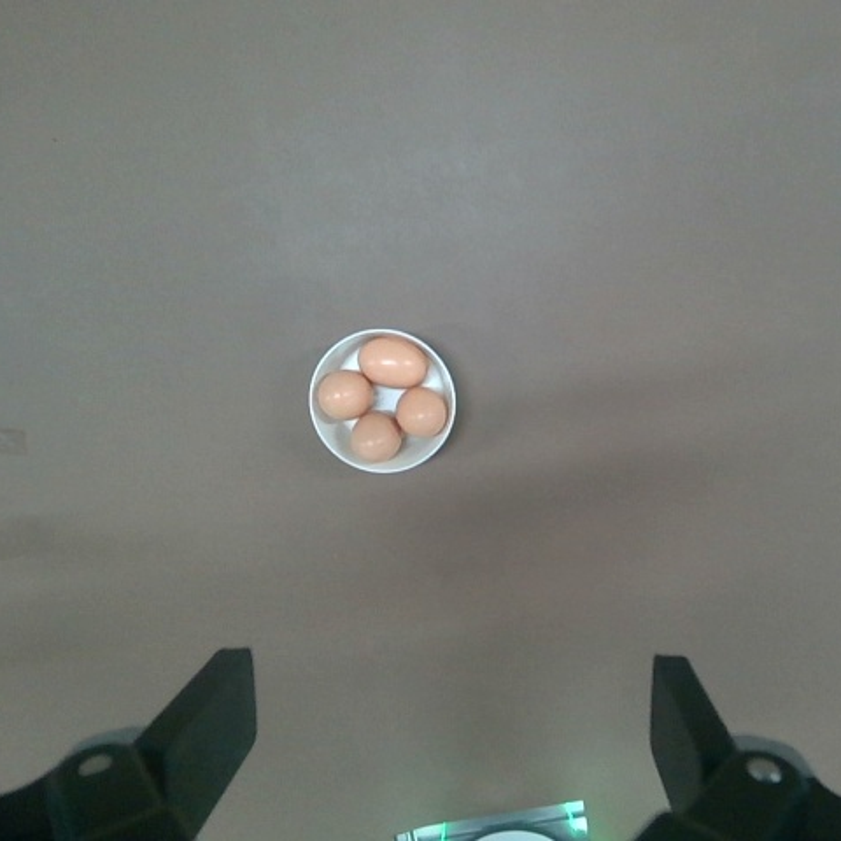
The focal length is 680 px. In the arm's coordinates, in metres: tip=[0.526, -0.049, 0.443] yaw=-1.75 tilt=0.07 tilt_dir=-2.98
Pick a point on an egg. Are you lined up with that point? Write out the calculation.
Egg: at (391, 360)
Going straight down, the gripper lands at: (474, 399)
Gap right in the picture ≈ -0.066 m
Gap up in the picture ≈ 0.041 m
Picture right, in the arm's axes = (cos(yaw), sin(yaw)) = (cos(-1.75), sin(-1.75)) = (-0.178, -0.984)
Picture up, in the arm's axes = (-sin(yaw), cos(yaw)) = (0.984, -0.178)
Move = gap right * picture right + gap up * picture up = -0.066 * (-0.178, -0.984) + 0.041 * (0.984, -0.178) = (0.052, 0.058) m
Goal = tip + move = (0.526, -0.049) + (0.052, 0.058) = (0.578, 0.009) m
Distance to move = sqrt(0.052^2 + 0.058^2) = 0.078 m
Lined up (within 0.02 m)? 0.078 >= 0.02, so no
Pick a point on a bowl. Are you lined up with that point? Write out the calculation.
Bowl: at (342, 358)
Going straight down, the gripper lands at: (474, 399)
Gap right in the picture ≈ -0.111 m
Gap up in the picture ≈ 0.041 m
Picture right, in the arm's axes = (cos(yaw), sin(yaw)) = (cos(-1.75), sin(-1.75)) = (-0.178, -0.984)
Picture up, in the arm's axes = (-sin(yaw), cos(yaw)) = (0.984, -0.178)
Move = gap right * picture right + gap up * picture up = -0.111 * (-0.178, -0.984) + 0.041 * (0.984, -0.178) = (0.060, 0.102) m
Goal = tip + move = (0.526, -0.049) + (0.060, 0.102) = (0.586, 0.053) m
Distance to move = sqrt(0.060^2 + 0.102^2) = 0.118 m
Lined up (within 0.02 m)? 0.118 >= 0.02, so no
